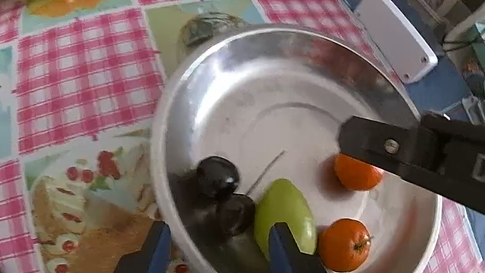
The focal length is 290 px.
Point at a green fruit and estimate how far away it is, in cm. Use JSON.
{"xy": [284, 204], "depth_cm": 16.4}
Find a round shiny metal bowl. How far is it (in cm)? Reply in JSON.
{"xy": [260, 95], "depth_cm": 23.0}
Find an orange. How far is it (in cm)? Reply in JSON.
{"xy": [344, 243], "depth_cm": 16.6}
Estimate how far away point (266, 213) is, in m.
0.164
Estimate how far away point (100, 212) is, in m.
0.175
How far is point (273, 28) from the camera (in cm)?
22.2
